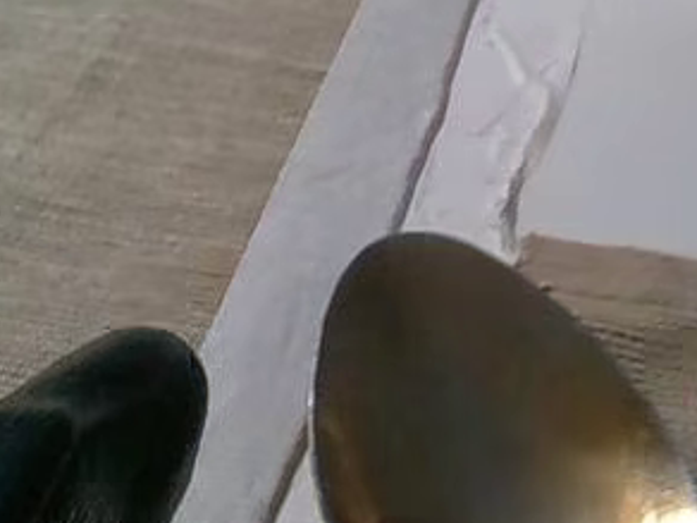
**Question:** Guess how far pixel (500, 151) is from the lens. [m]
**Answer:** 0.162 meters

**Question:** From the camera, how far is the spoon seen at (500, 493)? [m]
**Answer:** 0.103 meters

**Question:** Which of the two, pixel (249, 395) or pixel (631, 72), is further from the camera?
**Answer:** pixel (631, 72)

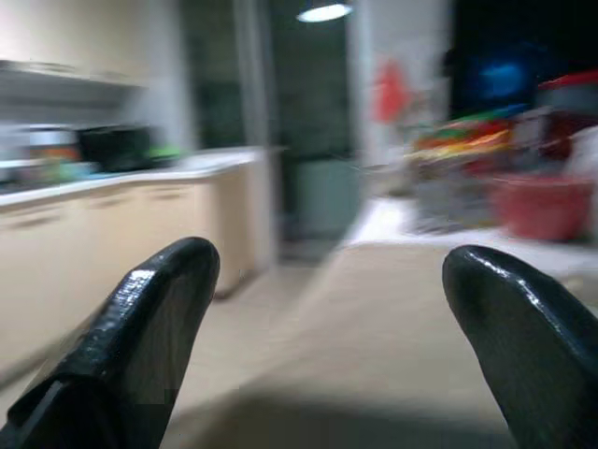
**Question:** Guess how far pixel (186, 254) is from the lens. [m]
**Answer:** 0.084 meters

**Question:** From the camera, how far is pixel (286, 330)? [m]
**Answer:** 0.309 meters

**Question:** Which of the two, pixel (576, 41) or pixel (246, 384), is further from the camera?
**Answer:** pixel (576, 41)

